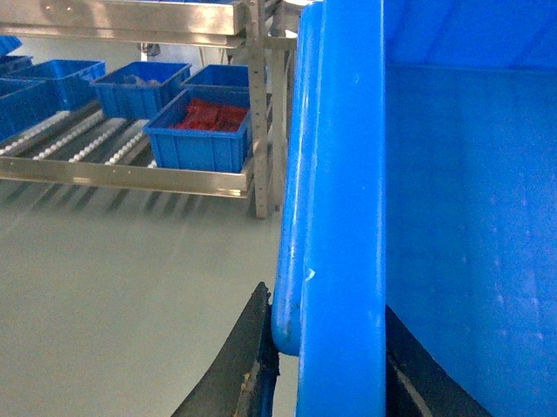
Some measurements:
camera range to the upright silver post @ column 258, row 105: 1.162 metres
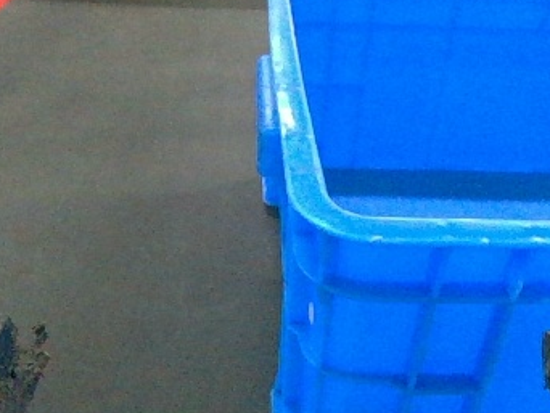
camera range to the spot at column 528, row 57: 0.527 metres
